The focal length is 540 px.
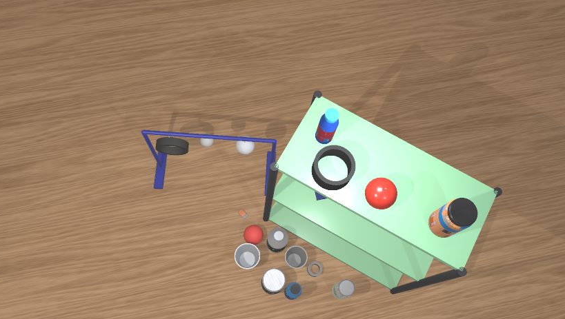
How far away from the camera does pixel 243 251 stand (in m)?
1.772

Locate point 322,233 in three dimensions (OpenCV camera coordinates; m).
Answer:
(0.135, 0.251, 1.804)

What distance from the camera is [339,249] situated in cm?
179.2

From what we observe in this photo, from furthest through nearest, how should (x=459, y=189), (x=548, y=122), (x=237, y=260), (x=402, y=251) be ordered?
(x=548, y=122)
(x=237, y=260)
(x=402, y=251)
(x=459, y=189)

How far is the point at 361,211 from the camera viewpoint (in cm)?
123.1

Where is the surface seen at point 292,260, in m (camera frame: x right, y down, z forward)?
(0.032, 0.335, 1.782)

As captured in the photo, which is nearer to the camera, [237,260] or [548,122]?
[237,260]

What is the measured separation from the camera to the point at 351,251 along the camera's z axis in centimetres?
179.2

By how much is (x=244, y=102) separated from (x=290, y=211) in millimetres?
439

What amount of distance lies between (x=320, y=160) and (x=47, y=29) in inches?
51.11

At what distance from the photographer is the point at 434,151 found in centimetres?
193.7

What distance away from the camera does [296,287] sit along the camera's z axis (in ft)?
5.296

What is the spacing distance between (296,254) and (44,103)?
1.035 m

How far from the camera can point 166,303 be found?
171.9 cm

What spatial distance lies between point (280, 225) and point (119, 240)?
53.5cm

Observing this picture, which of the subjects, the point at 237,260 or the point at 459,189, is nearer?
the point at 459,189

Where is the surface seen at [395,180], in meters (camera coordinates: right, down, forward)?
(0.266, 0.050, 1.259)

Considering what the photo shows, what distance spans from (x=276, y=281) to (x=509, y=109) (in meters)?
1.096

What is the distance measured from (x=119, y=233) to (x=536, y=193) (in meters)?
1.456

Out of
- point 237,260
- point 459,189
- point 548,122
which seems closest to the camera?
point 459,189

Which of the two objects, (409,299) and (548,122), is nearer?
(409,299)

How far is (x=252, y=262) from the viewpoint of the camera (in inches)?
69.77

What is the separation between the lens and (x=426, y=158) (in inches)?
50.43
